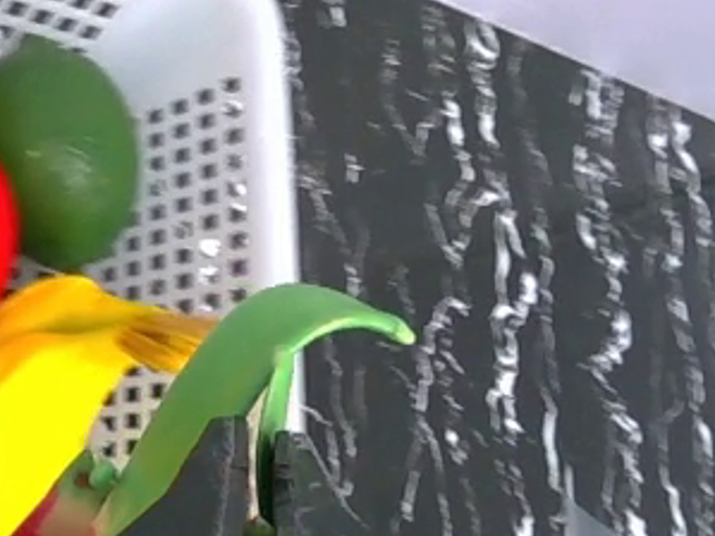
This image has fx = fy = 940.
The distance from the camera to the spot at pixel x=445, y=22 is 626 millimetres.
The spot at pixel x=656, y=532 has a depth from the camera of 659 millimetres.
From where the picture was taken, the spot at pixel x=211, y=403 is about 136 millimetres away.
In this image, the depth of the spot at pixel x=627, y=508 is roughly 643 millimetres.
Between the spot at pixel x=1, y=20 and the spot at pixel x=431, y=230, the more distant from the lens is the spot at pixel x=431, y=230.
